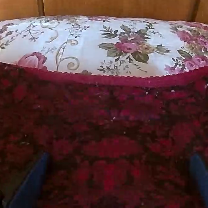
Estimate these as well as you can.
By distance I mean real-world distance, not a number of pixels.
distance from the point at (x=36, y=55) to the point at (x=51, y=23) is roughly 0.101 metres
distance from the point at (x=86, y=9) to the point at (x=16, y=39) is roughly 0.192 metres
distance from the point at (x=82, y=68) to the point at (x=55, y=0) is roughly 0.253 metres
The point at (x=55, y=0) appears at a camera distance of 0.387 metres.
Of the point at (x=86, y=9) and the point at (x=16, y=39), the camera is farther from the point at (x=86, y=9).
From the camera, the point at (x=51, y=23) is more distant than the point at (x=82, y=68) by 0.086 metres.
